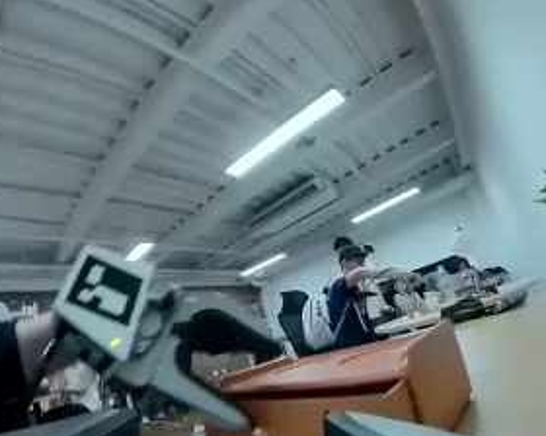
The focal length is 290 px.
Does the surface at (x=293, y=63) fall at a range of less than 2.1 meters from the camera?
No
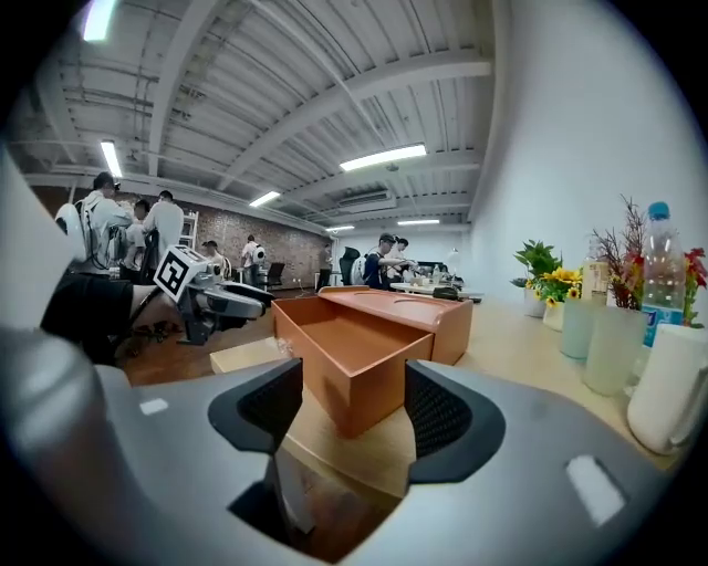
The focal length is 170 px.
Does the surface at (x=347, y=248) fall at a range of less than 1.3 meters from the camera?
No
